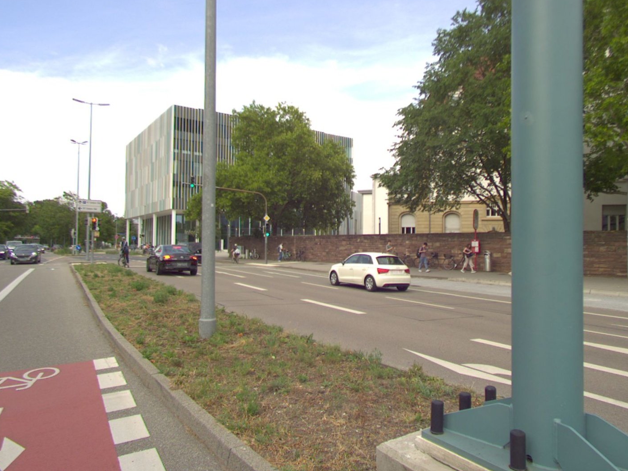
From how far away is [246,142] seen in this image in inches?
1935

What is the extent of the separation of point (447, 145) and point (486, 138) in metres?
1.85

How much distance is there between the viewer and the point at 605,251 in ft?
69.9

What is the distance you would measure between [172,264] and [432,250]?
16.4 meters

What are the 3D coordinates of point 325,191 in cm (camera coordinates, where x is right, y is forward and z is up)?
(109, 4322, 414)

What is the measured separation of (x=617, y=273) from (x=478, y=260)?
715 cm

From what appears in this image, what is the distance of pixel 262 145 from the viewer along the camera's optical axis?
1747 inches

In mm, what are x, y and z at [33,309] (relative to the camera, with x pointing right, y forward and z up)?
(-6168, 9965, -1587)

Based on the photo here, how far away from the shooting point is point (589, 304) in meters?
13.8

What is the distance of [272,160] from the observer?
137ft

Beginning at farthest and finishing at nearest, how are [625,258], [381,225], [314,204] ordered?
[381,225] > [314,204] > [625,258]

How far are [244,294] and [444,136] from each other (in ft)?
44.1

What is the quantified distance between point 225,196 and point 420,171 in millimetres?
20759

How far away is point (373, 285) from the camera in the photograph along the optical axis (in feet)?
52.3

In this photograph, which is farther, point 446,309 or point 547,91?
point 446,309

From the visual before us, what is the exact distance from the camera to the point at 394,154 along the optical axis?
1160 inches

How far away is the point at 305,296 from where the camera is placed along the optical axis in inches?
542

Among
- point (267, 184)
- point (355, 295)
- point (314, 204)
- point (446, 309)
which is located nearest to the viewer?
point (446, 309)

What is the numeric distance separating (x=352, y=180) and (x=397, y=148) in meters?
17.1

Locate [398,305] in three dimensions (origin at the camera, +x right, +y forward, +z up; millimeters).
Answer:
(2318, 12113, -1859)

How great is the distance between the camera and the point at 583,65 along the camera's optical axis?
2018 mm

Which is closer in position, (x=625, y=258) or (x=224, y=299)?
(x=224, y=299)

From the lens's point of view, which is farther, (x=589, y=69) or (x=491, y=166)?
(x=491, y=166)
